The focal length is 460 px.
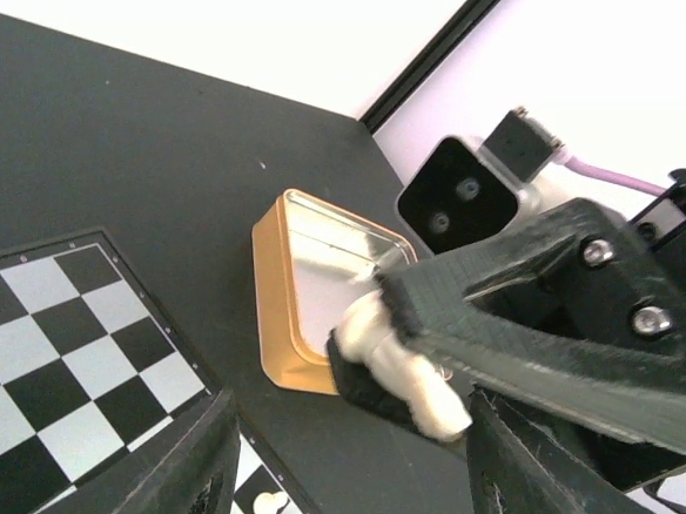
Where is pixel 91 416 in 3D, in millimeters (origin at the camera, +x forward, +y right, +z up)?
(258, -142, -90)

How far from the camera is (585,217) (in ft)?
0.392

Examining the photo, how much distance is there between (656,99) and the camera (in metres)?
0.599

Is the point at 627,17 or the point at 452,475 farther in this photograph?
the point at 627,17

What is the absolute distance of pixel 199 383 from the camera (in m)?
0.313

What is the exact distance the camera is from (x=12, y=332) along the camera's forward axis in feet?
0.845

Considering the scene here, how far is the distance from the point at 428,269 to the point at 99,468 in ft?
0.786

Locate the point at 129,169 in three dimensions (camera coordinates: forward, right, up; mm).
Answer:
(406, -187, 77)

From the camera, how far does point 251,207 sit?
0.487 m

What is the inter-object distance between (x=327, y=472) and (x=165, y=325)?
0.167 metres

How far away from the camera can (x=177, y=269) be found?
37.6cm

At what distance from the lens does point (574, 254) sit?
118 mm

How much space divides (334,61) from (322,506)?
2.001 feet

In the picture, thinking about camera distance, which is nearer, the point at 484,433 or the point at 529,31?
the point at 484,433

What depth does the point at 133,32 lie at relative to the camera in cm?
51.6

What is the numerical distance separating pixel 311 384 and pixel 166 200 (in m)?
0.207

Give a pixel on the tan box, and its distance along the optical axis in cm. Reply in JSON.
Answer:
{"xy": [282, 330], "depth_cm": 36.4}

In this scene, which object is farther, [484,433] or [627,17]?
[627,17]
